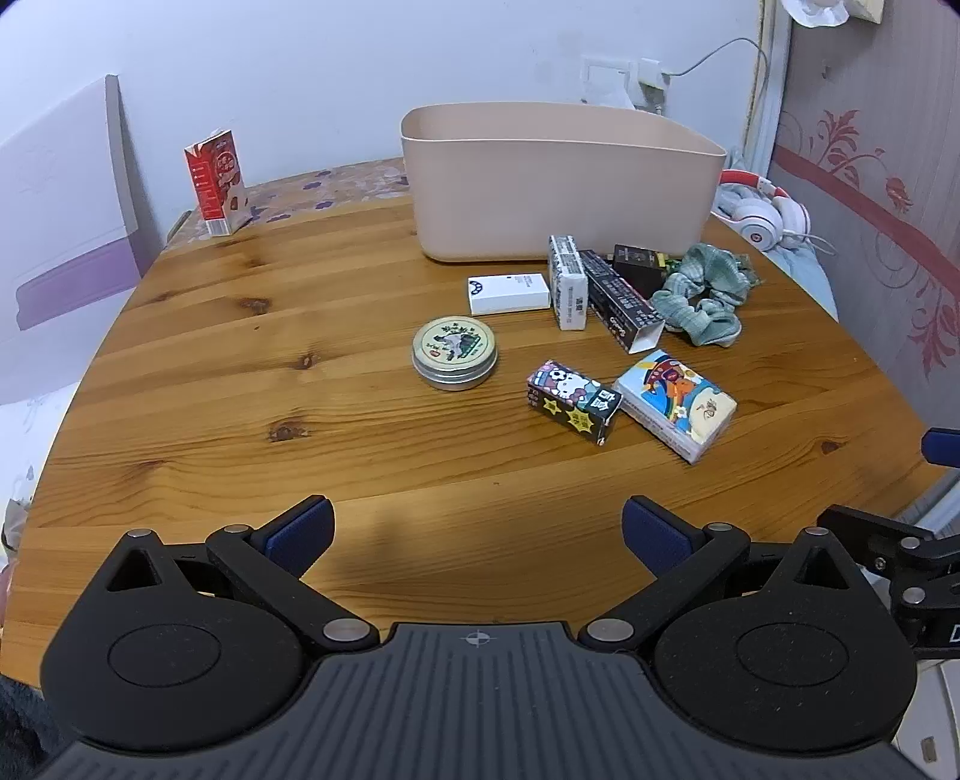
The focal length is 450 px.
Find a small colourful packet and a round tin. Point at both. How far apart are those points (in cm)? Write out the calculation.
Small colourful packet: at (568, 396), depth ≈ 24.2 cm
Round tin: at (455, 350), depth ≈ 27.6 cm
Gap in the image plane ≈ 7.0 cm
Depth gap = 27.6 - 24.2 = 3.4 cm
Straight-line distance = √(gap in the image plane² + depth gap²) = √(7.0² + 3.4²) = 7.8 cm
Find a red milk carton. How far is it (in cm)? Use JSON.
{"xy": [215, 169], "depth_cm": 41.8}
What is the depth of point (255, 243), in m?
0.456
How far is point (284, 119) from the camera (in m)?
0.576
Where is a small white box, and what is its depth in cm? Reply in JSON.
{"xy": [515, 291], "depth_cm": 33.0}
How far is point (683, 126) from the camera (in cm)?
39.1
